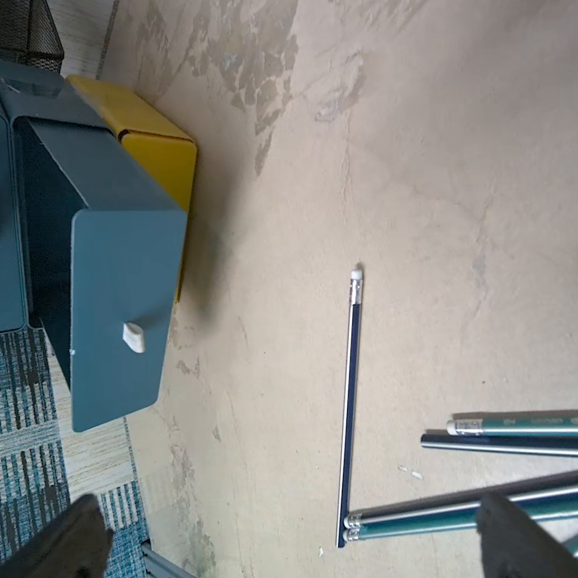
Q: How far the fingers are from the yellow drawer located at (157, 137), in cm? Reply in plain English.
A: The yellow drawer located at (157, 137) lies roughly 34.3 centimeters from the fingertips.
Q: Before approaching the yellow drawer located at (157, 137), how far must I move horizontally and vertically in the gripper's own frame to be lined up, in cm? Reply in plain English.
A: The alignment correction needed for the yellow drawer located at (157, 137) in the end effector's frame is 12.5 centimeters left and 5.2 centimeters up.
